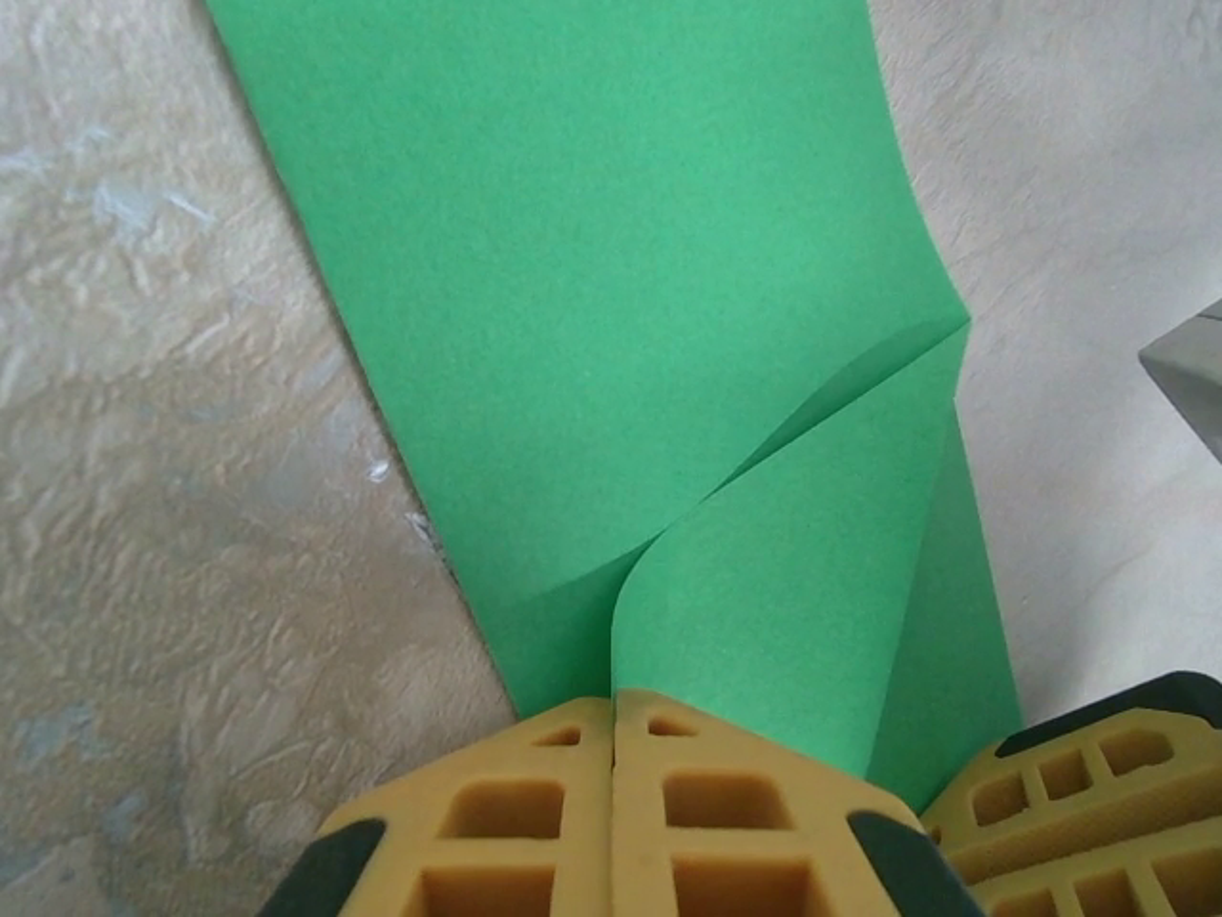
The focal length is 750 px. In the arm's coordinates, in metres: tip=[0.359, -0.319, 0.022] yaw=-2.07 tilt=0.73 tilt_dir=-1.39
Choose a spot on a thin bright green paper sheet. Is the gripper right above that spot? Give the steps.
Thin bright green paper sheet: at (611, 287)
Where the gripper would land: (594, 716)
Error right in the picture ≈ 0.002 m
Error up in the picture ≈ 0.056 m
Picture right, in the arm's axes = (cos(yaw), sin(yaw)) = (cos(-2.07), sin(-2.07)) = (-0.479, -0.878)
Picture up, in the arm's axes = (-sin(yaw), cos(yaw)) = (0.878, -0.479)
Move = error right * picture right + error up * picture up = 0.002 * (-0.479, -0.878) + 0.056 * (0.878, -0.479) = (0.048, -0.029) m
Target = tip + move = (0.359, -0.319) + (0.048, -0.029) = (0.407, -0.348) m
Length of the move = sqrt(0.048^2 + (-0.029)^2) = 0.056 m
Lined up (within 0.02 m)? 0.056 >= 0.02, so no
